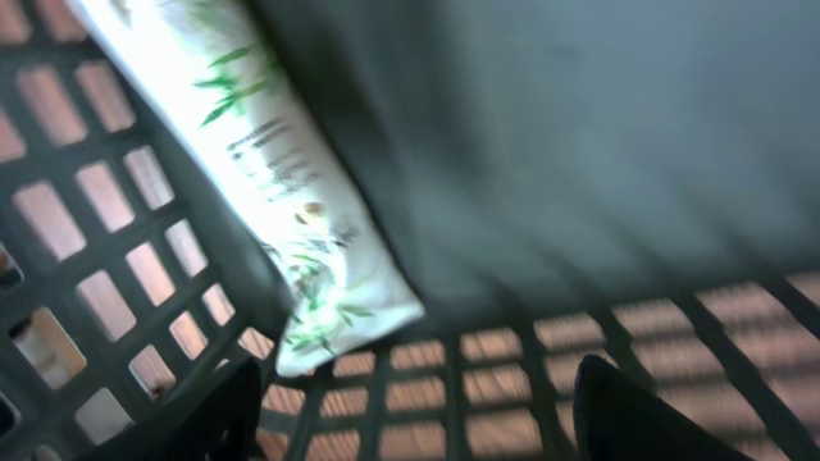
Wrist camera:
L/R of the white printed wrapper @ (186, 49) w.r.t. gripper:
Left
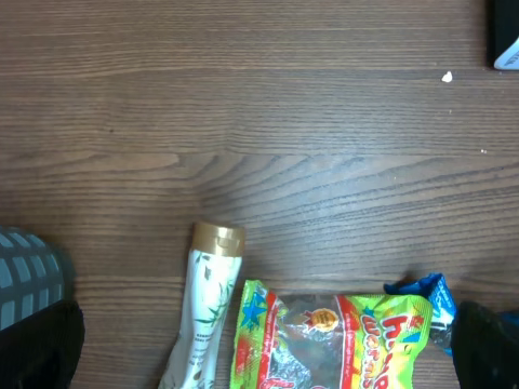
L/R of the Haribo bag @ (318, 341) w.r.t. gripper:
Right
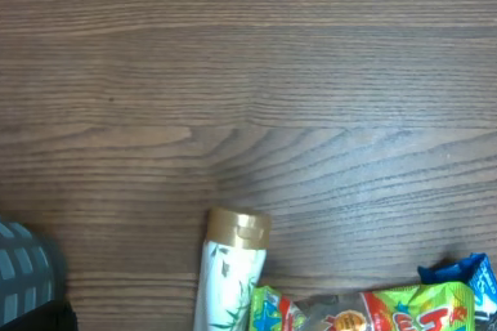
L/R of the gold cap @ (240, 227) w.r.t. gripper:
Left
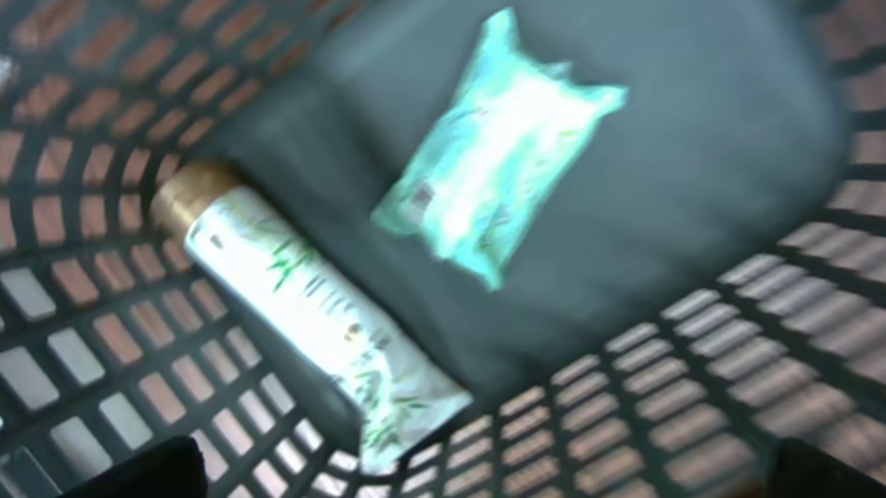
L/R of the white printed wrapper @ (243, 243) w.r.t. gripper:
Left
